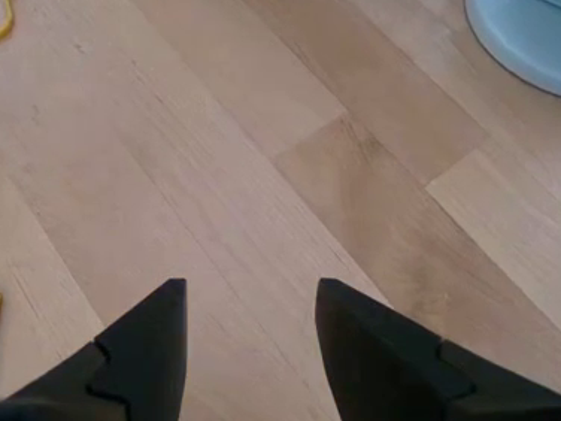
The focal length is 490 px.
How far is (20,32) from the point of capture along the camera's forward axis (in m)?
0.214

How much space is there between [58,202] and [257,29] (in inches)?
5.04

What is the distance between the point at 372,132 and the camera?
227mm

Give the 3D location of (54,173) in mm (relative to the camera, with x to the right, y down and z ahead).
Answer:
(-93, -15, 189)

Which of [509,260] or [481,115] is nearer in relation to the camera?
[509,260]

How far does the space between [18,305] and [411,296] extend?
148 millimetres

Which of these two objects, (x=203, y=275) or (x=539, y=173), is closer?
(x=203, y=275)

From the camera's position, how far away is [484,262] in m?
0.209

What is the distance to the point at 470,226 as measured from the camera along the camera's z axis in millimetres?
215

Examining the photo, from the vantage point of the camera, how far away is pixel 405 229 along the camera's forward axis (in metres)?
0.209

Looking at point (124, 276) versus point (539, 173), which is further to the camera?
point (539, 173)

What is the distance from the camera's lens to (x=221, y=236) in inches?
7.54

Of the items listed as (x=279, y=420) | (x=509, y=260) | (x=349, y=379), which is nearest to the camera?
(x=349, y=379)

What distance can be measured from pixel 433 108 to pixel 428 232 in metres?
0.064

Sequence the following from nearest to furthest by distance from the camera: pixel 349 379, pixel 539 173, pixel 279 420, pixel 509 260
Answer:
pixel 349 379 → pixel 279 420 → pixel 509 260 → pixel 539 173

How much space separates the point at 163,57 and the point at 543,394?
203 mm

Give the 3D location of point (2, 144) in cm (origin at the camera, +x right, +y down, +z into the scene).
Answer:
(-11.6, -2.8, 18.9)

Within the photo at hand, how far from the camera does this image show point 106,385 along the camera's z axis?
0.189 ft

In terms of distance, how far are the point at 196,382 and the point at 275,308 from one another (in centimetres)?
4.0

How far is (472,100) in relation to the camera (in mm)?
245

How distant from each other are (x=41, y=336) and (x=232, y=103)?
0.126 metres

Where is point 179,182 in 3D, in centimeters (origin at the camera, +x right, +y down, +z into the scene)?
(-4.2, -1.1, 19.8)

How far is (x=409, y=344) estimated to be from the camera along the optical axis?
0.255 ft
